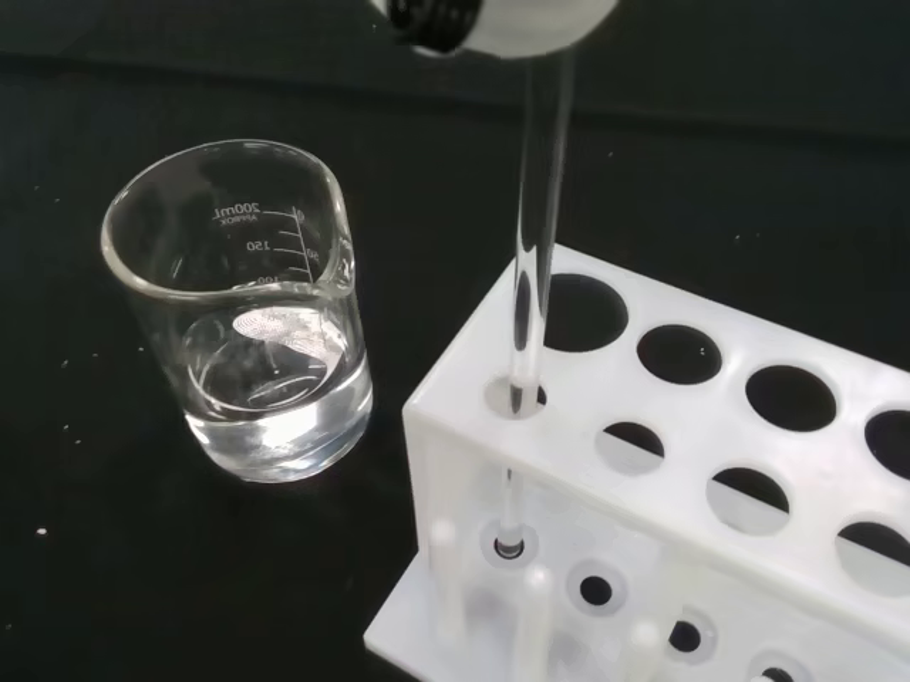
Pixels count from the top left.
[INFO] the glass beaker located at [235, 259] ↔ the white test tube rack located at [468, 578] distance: 133 mm
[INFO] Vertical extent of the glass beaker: 98 mm
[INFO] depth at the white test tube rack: 273 mm
